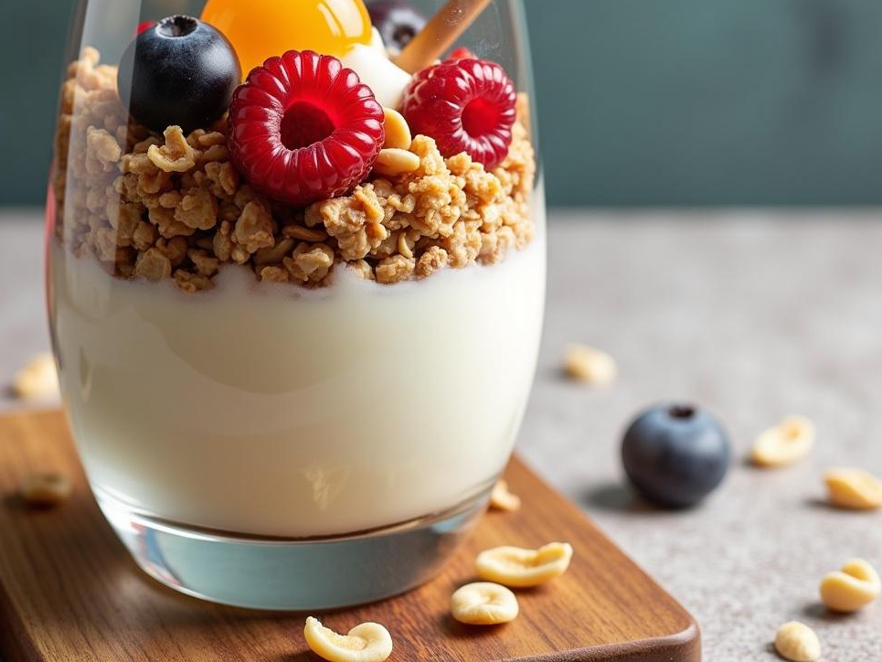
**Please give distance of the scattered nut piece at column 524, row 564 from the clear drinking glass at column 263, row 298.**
Roughly 7.2 centimeters.

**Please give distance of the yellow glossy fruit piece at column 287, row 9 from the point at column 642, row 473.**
Roughly 12.9 centimeters.

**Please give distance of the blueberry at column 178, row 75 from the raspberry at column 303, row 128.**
Roughly 1.9 centimeters.

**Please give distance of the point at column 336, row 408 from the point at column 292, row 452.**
Roughly 0.9 centimeters.

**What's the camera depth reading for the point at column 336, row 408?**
31.8 centimeters.

